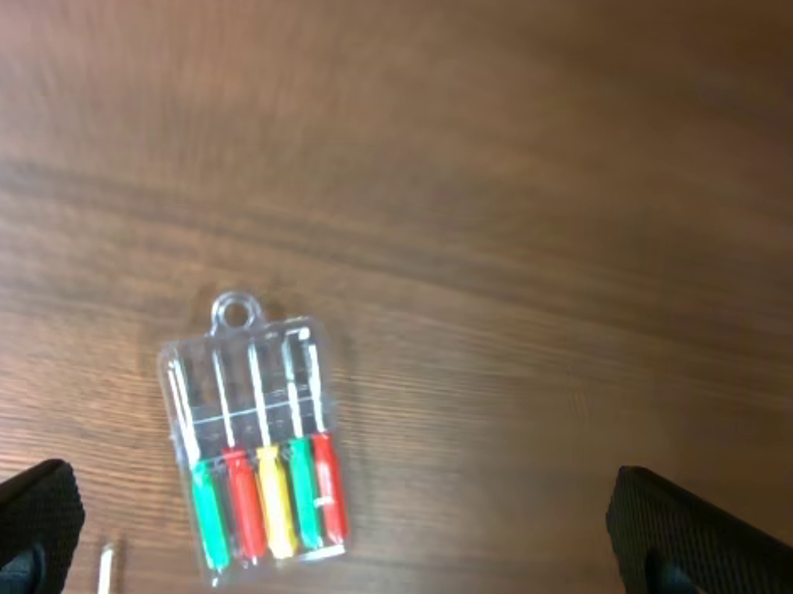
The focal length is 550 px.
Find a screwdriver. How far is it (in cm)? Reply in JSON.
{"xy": [270, 469], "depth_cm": 25.9}
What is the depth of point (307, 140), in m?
0.247
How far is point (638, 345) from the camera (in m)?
0.297
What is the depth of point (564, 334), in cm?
28.6
